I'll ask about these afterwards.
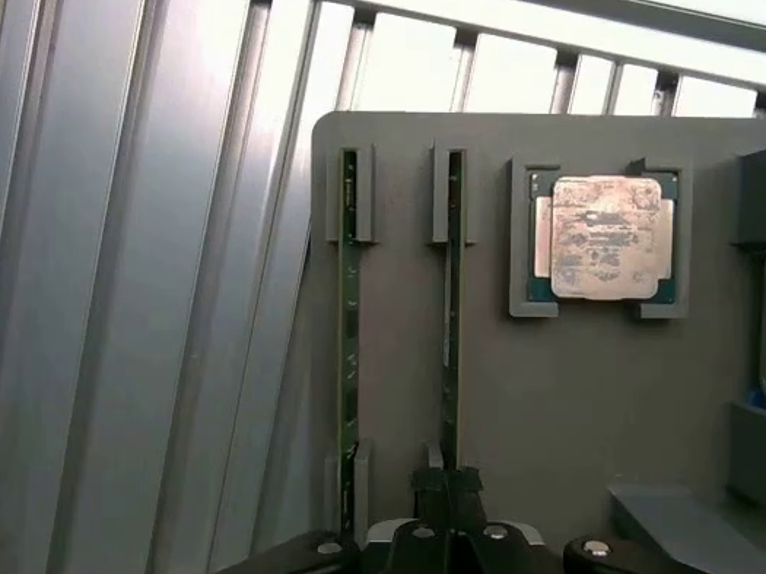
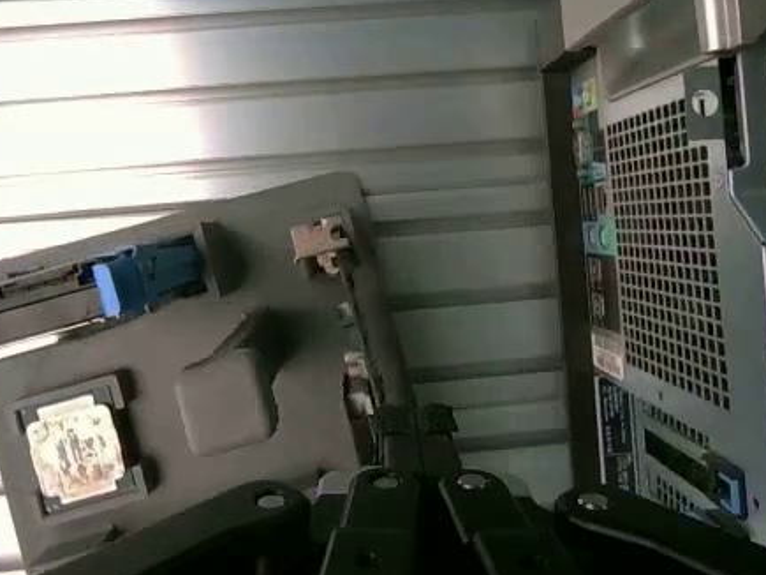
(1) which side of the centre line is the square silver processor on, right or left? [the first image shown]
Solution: right
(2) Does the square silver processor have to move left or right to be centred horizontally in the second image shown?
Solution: right
